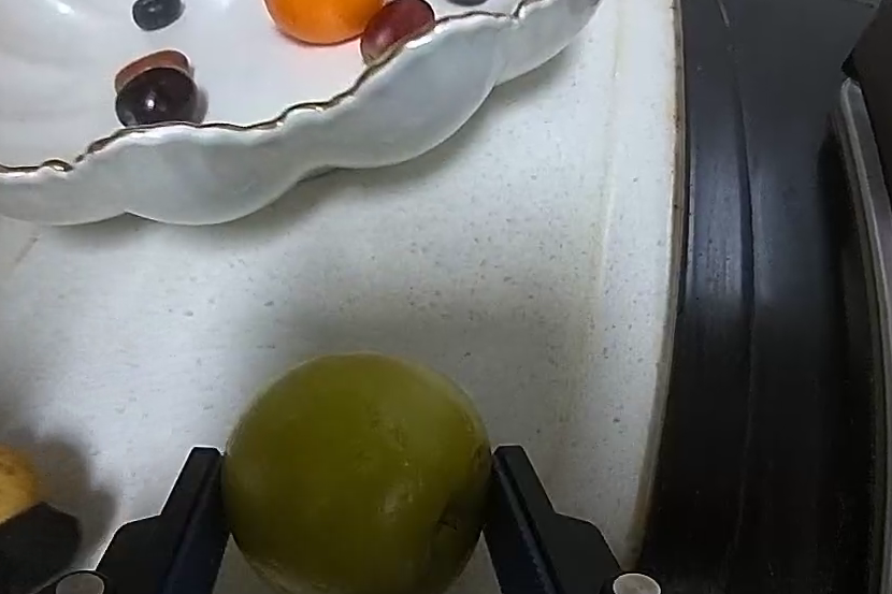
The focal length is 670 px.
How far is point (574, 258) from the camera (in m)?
0.169
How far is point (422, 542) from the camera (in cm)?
9.5
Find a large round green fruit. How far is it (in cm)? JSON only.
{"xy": [355, 482], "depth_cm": 9.7}
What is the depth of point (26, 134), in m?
0.228
